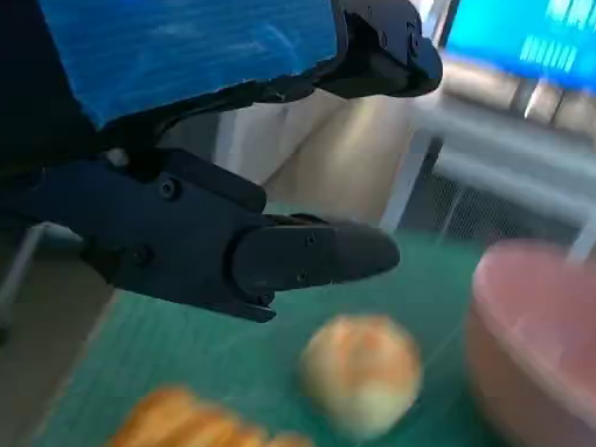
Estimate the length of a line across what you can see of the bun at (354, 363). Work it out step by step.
Actual size: about 7.7 cm
Edges: (319, 328), (404, 413)
Size in pixels = sqrt((404 - 319)^2 + (413 - 328)^2) = 120 px
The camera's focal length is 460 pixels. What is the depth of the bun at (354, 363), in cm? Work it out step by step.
Distance = focal length * actual size / size in pixels = 460 * 7.7 / 120 = 29.5 cm
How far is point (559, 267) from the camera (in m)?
0.419
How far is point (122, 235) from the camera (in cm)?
7.7
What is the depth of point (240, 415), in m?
0.274
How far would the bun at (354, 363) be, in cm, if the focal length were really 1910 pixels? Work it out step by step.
Distance = focal length * actual size / size in pixels = 1910 * 7.7 / 120 = 122.6 cm
